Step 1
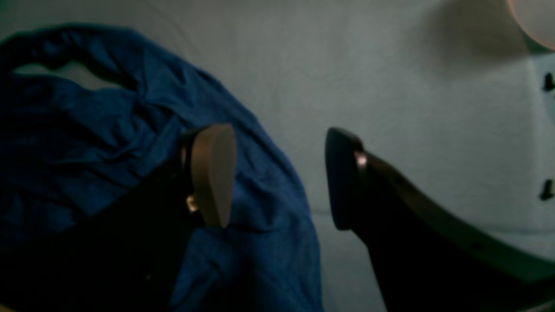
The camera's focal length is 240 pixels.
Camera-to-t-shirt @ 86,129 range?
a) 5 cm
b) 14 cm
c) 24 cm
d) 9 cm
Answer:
c) 24 cm
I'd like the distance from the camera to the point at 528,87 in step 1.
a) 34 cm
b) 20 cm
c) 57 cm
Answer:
b) 20 cm
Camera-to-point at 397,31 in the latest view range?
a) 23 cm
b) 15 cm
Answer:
a) 23 cm
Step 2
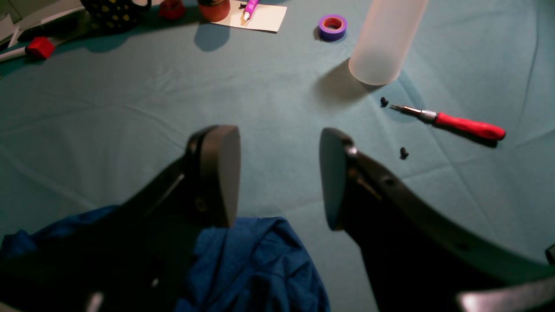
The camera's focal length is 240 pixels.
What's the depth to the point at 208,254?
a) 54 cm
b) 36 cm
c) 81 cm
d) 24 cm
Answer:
d) 24 cm
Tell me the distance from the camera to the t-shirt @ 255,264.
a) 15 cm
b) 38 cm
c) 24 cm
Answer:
c) 24 cm
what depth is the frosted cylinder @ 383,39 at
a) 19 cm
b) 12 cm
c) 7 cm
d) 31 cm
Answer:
d) 31 cm
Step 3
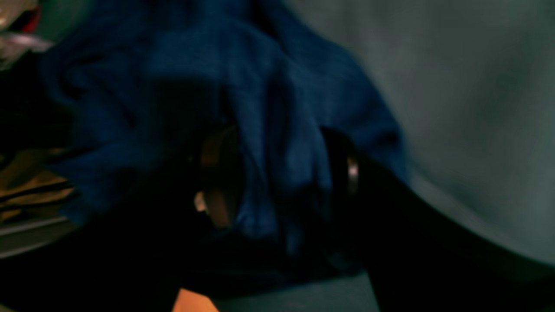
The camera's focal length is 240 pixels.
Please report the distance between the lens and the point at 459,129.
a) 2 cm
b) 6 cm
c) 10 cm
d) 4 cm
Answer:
c) 10 cm
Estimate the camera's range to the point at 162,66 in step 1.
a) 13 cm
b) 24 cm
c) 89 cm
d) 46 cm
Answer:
b) 24 cm
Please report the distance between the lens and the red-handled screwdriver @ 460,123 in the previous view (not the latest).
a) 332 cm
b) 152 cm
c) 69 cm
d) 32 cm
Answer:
d) 32 cm
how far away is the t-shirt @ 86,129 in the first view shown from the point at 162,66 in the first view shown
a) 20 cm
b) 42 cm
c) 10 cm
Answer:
c) 10 cm
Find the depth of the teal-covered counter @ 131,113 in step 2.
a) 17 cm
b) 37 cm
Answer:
b) 37 cm
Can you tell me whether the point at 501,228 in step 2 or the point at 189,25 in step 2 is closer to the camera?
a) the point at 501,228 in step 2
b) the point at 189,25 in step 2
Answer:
a) the point at 501,228 in step 2
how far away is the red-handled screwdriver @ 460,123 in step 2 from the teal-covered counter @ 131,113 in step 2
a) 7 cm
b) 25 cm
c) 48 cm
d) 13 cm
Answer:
c) 48 cm
